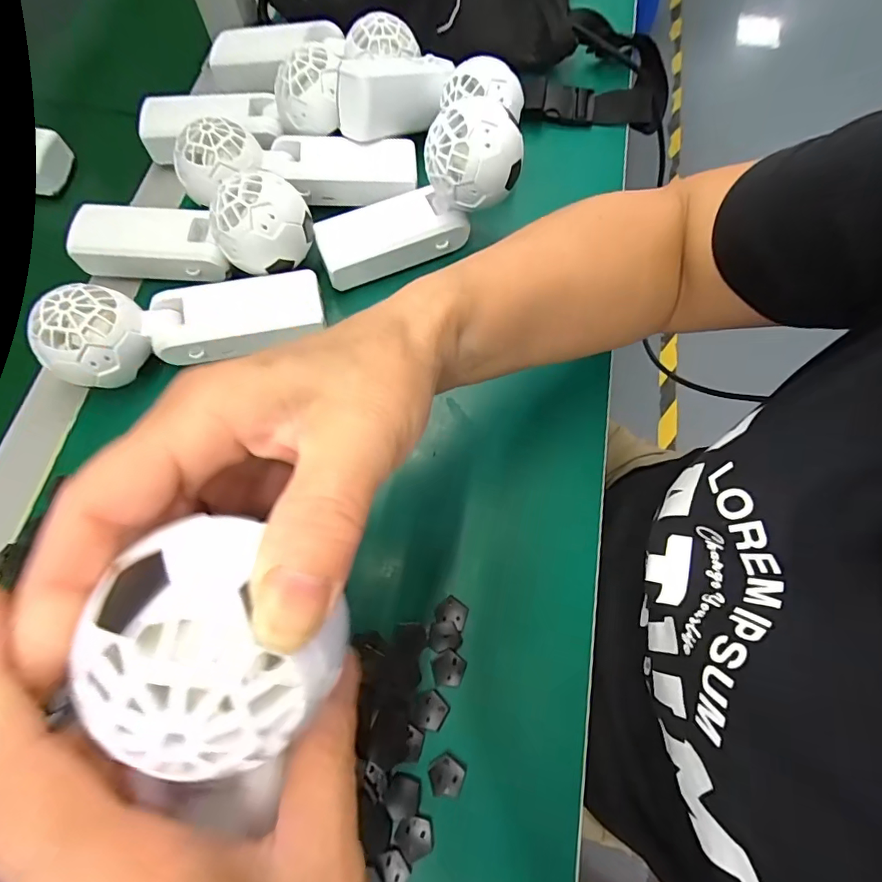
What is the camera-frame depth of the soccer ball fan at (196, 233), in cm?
32.4
